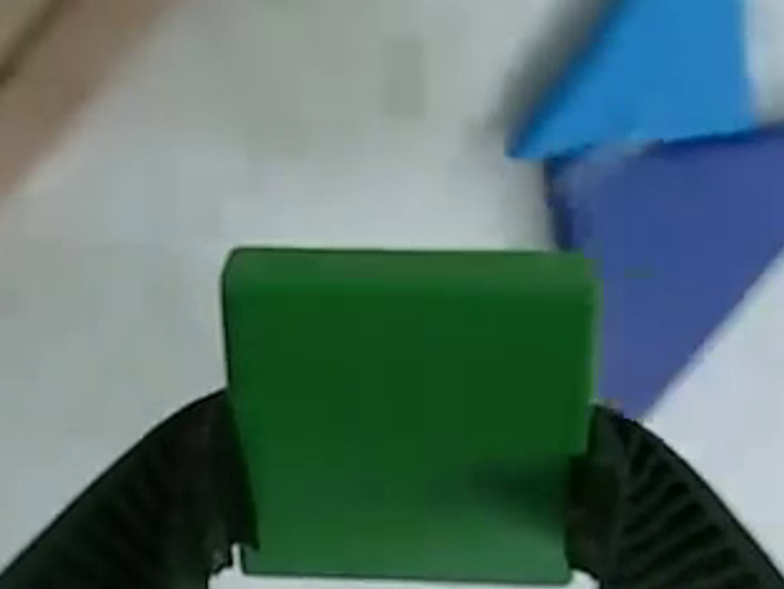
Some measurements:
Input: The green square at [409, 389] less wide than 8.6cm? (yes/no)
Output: Yes
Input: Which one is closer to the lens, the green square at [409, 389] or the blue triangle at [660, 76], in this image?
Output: green square
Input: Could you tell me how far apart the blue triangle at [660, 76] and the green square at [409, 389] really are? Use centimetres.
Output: 6.1
